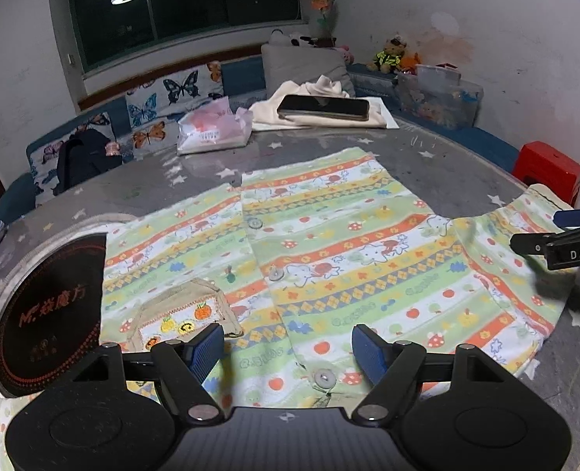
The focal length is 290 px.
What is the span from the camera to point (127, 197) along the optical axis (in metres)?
0.371

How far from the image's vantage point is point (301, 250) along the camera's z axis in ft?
0.777

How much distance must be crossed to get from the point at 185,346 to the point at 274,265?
0.127m

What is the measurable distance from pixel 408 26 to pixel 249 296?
1955 millimetres

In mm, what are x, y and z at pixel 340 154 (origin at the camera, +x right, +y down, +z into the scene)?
(65, -104, 360)

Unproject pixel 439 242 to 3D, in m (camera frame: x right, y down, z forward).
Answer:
(0.127, 0.004, 0.224)

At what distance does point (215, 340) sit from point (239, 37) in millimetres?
2623

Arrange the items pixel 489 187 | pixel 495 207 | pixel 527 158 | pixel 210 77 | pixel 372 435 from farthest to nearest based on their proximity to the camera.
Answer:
1. pixel 210 77
2. pixel 527 158
3. pixel 489 187
4. pixel 495 207
5. pixel 372 435

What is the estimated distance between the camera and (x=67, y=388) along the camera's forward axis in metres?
0.053

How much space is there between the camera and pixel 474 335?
0.500ft

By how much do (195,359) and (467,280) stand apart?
0.637ft

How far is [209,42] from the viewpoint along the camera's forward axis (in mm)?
1961

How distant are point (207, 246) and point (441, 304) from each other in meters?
0.197

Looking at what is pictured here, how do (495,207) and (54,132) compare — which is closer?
(495,207)

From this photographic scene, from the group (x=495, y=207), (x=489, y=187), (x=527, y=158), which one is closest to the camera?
(x=495, y=207)

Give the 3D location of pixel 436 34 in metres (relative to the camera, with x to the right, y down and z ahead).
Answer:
(0.839, -1.188, 1.224)

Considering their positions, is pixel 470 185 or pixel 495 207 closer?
pixel 495 207

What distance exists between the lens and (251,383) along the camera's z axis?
14.6 cm

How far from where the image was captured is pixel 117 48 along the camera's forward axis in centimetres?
174.6

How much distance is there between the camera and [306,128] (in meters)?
0.481

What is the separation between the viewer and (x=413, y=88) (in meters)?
1.306

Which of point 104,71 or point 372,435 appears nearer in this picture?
point 372,435

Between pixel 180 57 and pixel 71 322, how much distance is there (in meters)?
2.397
